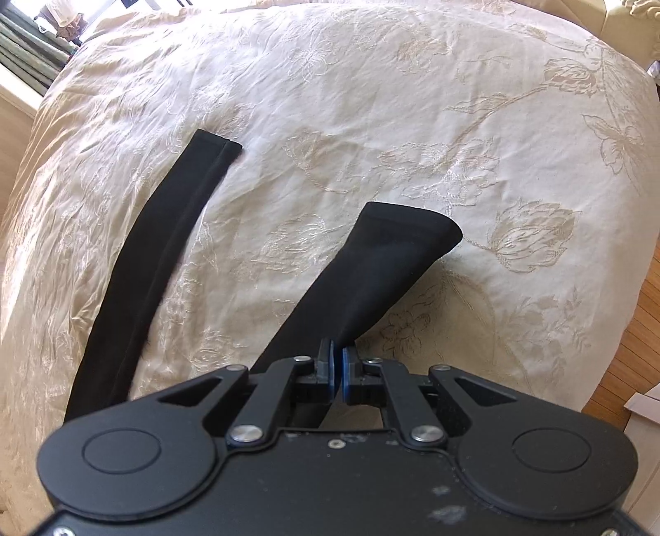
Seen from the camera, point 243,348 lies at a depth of 0.26m.
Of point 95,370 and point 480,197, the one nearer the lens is point 480,197.
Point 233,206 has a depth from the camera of 0.29m.
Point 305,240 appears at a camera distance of 0.26m.
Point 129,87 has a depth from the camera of 0.52m.
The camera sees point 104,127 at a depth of 0.51m.
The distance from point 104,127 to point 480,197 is 0.78m.
